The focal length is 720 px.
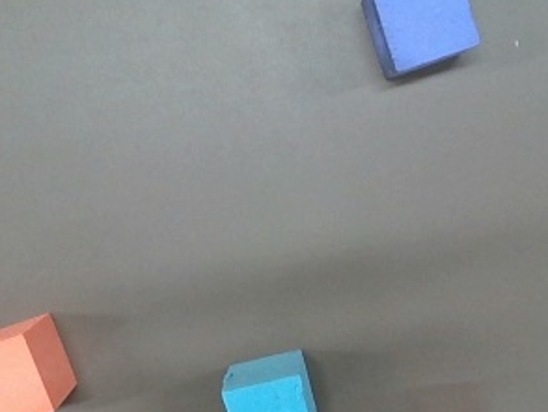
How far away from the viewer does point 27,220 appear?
0.559 m

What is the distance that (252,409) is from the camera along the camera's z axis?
0.505m

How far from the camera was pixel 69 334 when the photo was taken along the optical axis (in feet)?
1.866

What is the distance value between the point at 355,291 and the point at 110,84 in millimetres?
242

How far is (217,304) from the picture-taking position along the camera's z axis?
56.3 cm

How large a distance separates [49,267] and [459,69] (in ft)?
1.137

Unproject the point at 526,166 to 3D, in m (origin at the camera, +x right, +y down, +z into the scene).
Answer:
(0.191, -0.029, 0.545)

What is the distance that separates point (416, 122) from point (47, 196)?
0.938 ft

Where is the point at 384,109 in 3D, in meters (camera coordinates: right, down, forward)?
(0.083, -0.072, 0.543)

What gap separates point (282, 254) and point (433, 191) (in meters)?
0.125

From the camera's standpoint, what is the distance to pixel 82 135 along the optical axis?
551mm

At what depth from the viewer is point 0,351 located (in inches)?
20.02

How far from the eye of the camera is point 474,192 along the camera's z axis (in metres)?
0.548

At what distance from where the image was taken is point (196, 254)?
0.559m

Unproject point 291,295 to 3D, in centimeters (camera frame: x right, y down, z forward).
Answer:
(1.4, 7.0, 56.1)

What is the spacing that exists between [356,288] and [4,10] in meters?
0.335

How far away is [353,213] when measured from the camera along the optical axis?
55.2cm

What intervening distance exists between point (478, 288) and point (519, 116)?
0.438ft
